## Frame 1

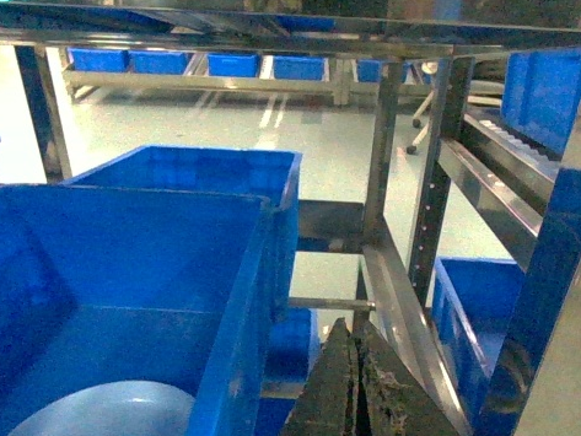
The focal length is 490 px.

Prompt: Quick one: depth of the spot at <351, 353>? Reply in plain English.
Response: Depth: 0.085 metres.

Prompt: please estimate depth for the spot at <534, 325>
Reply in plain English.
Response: It's about 0.210 metres away.

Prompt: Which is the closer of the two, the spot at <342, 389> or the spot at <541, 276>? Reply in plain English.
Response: Closer: the spot at <342, 389>

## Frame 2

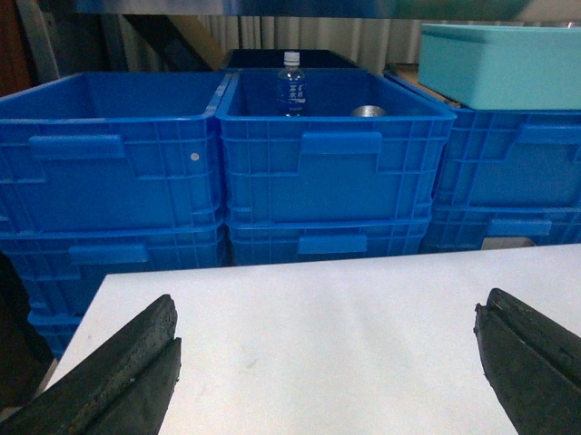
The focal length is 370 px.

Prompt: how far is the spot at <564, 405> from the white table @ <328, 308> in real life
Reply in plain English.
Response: I'd say 0.401 metres.

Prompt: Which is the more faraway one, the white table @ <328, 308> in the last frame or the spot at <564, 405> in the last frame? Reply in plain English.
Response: Probably the white table @ <328, 308> in the last frame.

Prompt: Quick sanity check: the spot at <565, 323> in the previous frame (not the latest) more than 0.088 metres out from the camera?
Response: Yes

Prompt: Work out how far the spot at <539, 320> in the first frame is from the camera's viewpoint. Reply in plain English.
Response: It's about 0.207 metres away.

